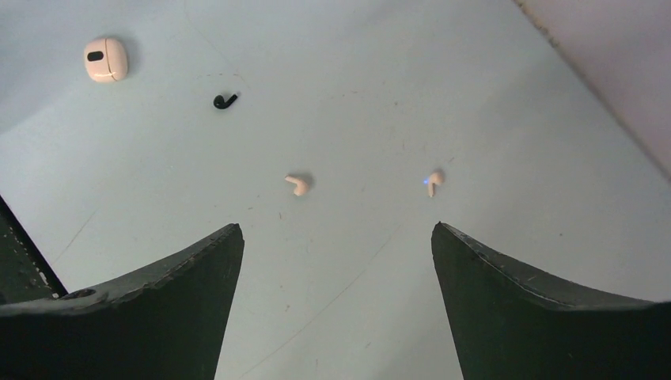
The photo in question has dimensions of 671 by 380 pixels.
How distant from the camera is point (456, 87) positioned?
1.549 ft

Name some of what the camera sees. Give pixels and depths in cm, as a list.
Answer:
- desk (506, 119): 47.2 cm
- loose black earbud (222, 103): 43.1 cm

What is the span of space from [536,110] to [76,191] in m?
0.61

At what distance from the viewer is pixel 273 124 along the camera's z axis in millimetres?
437

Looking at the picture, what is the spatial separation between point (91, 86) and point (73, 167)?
104mm

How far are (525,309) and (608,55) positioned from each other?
0.55 metres

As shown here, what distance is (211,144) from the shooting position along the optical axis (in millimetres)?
426

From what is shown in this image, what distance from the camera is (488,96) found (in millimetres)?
475

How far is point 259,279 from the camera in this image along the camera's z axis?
40.6 centimetres

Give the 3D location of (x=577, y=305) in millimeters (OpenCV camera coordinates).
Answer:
(44, 21, 63)

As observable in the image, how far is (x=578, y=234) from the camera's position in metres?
0.46

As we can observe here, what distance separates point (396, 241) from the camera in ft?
1.41

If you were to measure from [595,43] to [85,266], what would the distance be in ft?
2.34

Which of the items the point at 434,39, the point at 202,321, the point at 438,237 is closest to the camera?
the point at 202,321

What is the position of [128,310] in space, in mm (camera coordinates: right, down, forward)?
(-43, 24, 68)

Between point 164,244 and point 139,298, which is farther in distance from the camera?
point 164,244

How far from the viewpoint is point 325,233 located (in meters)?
0.42

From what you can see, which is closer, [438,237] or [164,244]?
[438,237]
